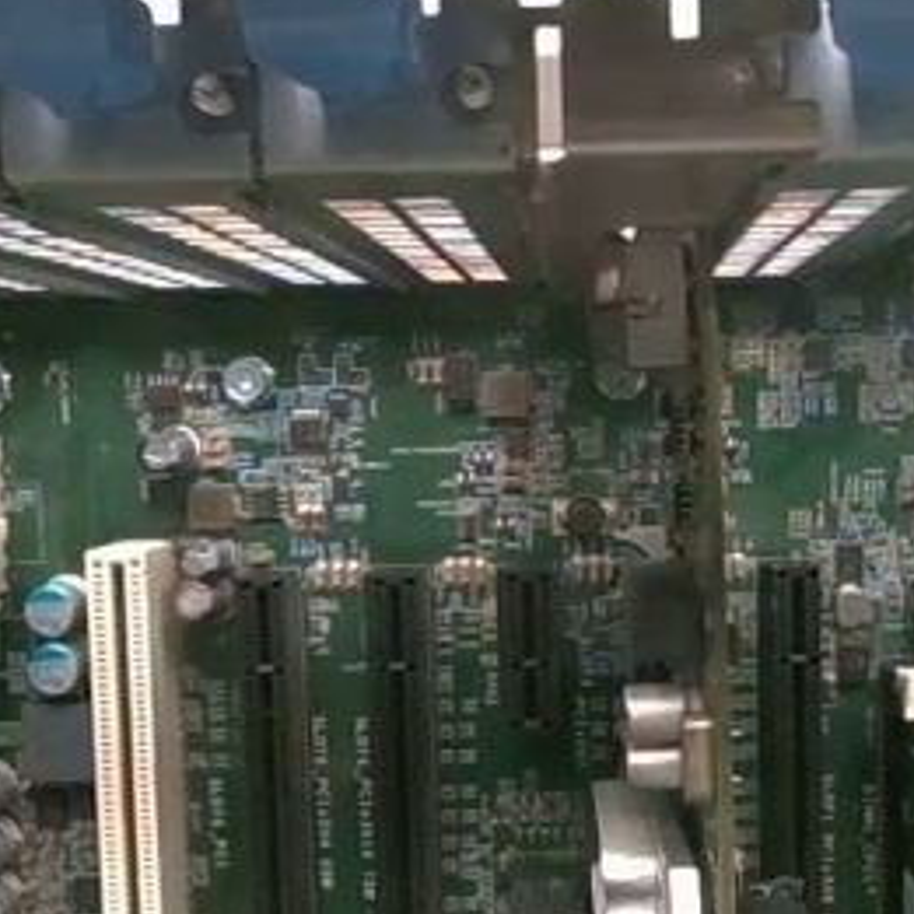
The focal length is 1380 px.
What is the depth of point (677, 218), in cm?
14.2
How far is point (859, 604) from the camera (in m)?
0.218
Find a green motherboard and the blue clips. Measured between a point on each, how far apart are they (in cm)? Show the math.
Green motherboard: at (400, 485), depth: about 21.8 cm
Blue clips: at (330, 12), depth: about 9.5 cm
Gap across the image: about 3.4 cm
Depth gap = 21.8 - 9.5 = 12.3 cm
Distance = sqrt(gap across the image^2 + depth gap^2) = sqrt(3.4^2 + 12.3^2) = 12.8 cm
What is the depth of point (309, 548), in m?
0.219
